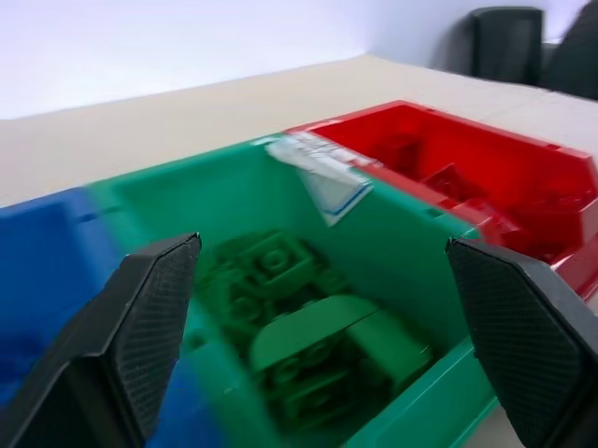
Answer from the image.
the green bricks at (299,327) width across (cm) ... 5.0
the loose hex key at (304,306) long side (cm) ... no loose hex key visible
